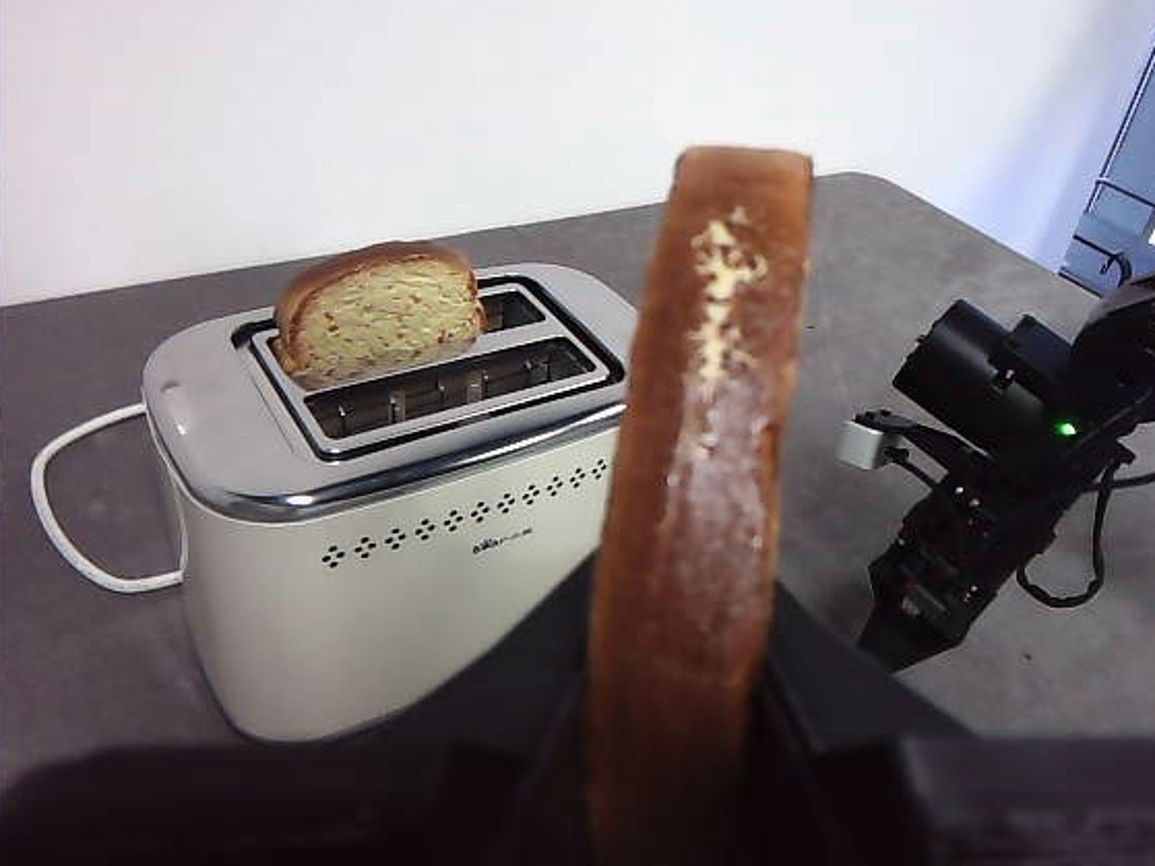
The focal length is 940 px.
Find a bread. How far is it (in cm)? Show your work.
Pixel: (687, 554)
Edge pixels: (609, 498), (778, 515)
Size in the image = √((778 − 609)² + (515 − 498)²) = 170 px
Real size ≈ 1.6 cm
Depth = focal length × real size / size in the image = 940 × 1.6 / 170 = 8.8 cm
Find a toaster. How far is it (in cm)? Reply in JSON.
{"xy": [370, 526], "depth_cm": 40.3}
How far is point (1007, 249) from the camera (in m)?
1.131
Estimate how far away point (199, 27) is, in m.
0.729
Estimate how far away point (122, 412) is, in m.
0.659
